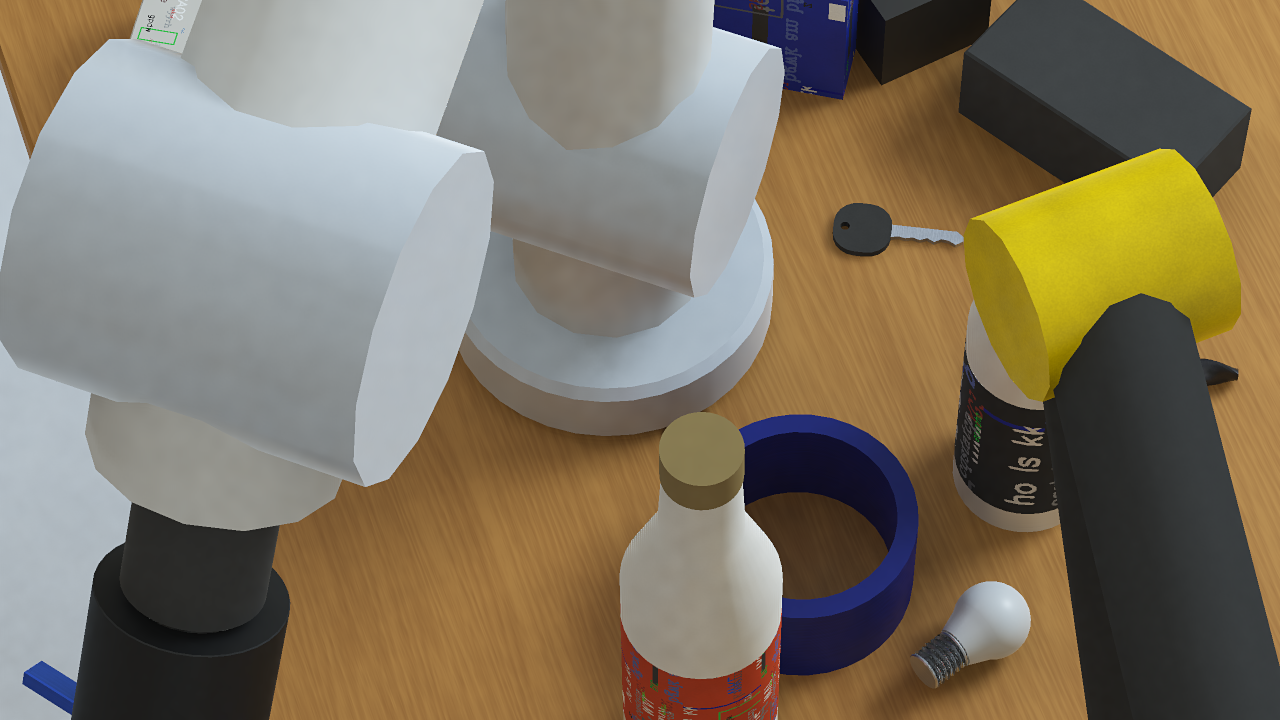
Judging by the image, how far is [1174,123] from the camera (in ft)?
5.899

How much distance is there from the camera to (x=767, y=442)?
1721 millimetres

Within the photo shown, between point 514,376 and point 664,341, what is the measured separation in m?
0.063

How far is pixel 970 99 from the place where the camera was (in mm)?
1842

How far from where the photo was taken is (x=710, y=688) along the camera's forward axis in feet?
5.223

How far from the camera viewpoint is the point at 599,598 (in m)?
1.734

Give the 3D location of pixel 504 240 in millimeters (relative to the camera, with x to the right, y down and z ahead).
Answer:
(-56, -49, 1783)

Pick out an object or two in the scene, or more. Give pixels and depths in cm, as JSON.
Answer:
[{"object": "bottle", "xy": [701, 588], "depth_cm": 154.7}, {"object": "block", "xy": [1095, 95], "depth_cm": 180.6}]

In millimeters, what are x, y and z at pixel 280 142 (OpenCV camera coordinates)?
(-103, -62, 1231)

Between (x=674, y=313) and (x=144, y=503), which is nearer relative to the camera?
(x=144, y=503)

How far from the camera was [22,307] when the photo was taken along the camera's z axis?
124.2 centimetres

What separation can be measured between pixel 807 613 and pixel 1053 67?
0.283 metres

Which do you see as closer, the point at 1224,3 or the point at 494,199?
the point at 494,199

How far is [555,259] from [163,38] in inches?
8.83

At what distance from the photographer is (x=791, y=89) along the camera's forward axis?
1863 mm

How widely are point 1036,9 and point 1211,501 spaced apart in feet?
1.877

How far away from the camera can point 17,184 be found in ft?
8.922

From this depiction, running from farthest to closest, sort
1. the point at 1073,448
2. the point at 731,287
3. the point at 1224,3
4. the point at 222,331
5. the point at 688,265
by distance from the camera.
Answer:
1. the point at 1224,3
2. the point at 731,287
3. the point at 688,265
4. the point at 1073,448
5. the point at 222,331
